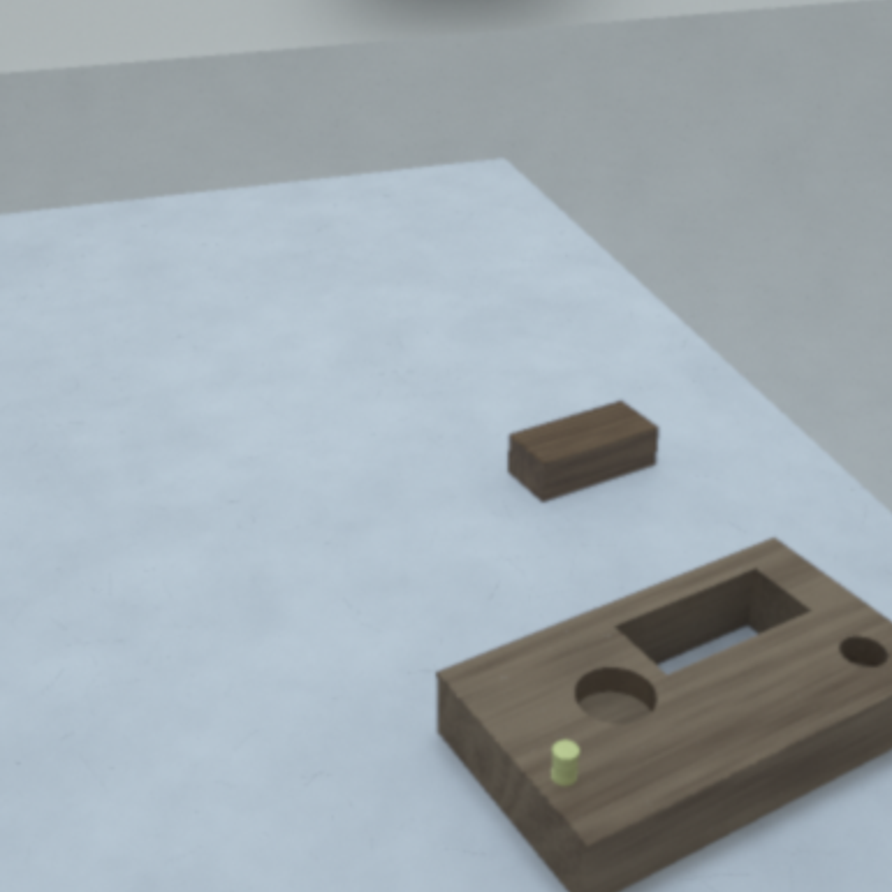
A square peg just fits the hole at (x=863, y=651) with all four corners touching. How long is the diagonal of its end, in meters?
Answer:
0.022
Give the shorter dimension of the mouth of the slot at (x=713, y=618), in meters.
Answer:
0.040
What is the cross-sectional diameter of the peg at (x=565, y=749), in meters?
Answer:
0.011
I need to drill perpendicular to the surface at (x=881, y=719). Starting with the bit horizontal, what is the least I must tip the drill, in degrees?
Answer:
0
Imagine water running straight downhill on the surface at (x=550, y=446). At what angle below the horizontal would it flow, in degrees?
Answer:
1
